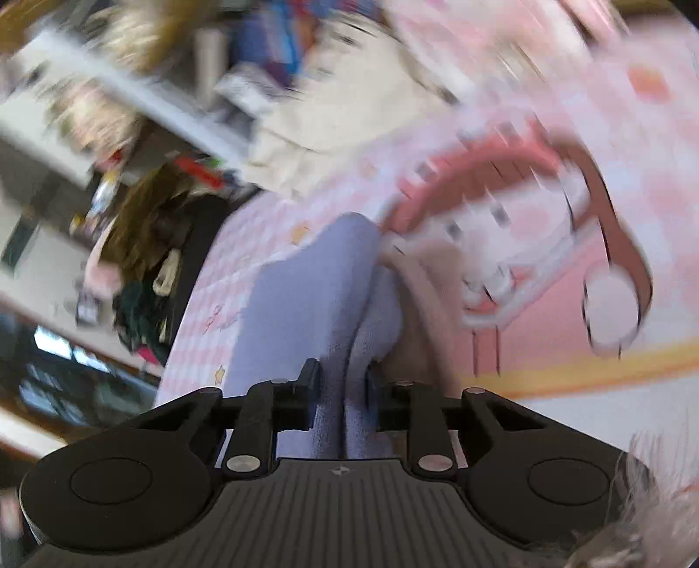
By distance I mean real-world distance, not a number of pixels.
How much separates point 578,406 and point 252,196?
647mm

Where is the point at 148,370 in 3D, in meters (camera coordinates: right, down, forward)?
(-1.612, 0.659, 2.366)

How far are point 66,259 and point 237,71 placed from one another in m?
2.53

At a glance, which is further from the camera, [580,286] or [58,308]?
[58,308]

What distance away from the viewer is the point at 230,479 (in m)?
0.05

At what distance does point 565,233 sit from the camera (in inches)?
6.22

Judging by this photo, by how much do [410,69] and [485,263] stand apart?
0.23 metres

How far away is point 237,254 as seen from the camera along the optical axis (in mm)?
523

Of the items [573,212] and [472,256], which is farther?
[472,256]

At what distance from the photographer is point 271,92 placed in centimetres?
41.6

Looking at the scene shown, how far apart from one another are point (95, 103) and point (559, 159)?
70.9cm

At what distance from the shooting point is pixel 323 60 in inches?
14.07

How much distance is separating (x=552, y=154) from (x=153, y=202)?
719 mm

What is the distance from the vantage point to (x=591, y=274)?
13.8 centimetres

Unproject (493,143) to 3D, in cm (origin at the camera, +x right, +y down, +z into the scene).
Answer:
(12.8, -12.3, 23.1)

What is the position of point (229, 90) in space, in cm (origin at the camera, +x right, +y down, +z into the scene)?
(-16.3, -29.8, 39.6)

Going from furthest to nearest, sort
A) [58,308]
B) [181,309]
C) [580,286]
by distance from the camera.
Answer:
[58,308]
[181,309]
[580,286]

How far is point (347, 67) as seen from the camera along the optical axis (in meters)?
0.33

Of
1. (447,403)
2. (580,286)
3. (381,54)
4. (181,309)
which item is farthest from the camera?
(181,309)

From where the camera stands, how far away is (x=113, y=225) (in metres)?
0.68

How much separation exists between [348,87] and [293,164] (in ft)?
0.45

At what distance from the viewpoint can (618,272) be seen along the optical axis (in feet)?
0.41

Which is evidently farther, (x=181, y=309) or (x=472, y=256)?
(x=181, y=309)
